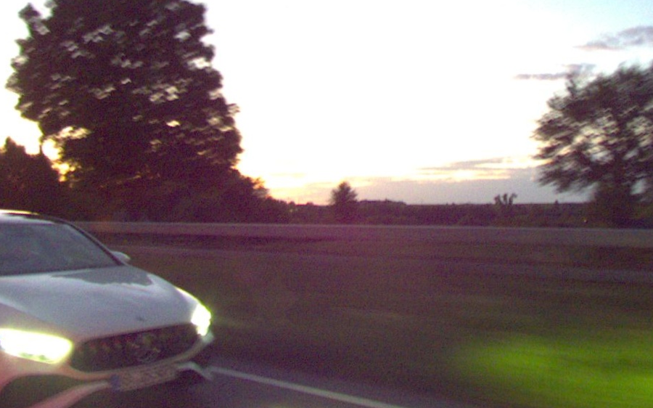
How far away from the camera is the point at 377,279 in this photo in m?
8.03

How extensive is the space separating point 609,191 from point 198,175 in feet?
92.5

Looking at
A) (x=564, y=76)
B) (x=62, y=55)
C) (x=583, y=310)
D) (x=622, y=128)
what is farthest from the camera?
(x=564, y=76)

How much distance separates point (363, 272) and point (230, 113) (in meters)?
27.3

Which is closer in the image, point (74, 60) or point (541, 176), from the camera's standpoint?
point (74, 60)

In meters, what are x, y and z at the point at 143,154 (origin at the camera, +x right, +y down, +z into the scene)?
(-7.96, -2.07, 31.49)

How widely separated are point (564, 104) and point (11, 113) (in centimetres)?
4288

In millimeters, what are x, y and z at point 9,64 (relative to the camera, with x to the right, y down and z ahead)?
(-14609, -6237, 33440)

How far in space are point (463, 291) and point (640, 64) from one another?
5688cm

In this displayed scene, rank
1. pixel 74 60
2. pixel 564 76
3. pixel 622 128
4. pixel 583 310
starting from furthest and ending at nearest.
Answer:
pixel 564 76, pixel 622 128, pixel 74 60, pixel 583 310

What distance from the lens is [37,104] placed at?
33176mm

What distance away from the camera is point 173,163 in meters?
31.0

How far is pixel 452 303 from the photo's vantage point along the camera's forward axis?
672 cm

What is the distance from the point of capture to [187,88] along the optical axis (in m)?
32.3

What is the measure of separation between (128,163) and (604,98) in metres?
41.7

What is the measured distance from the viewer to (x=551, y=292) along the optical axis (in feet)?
23.7

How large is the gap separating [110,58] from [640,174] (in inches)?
1622

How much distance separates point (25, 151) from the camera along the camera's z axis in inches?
2348

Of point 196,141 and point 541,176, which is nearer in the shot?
point 196,141

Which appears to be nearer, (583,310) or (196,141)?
(583,310)

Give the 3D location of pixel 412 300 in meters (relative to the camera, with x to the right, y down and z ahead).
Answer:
(0.82, 0.89, 6.91)

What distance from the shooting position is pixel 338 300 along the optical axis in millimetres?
7821

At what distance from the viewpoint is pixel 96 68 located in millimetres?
30561
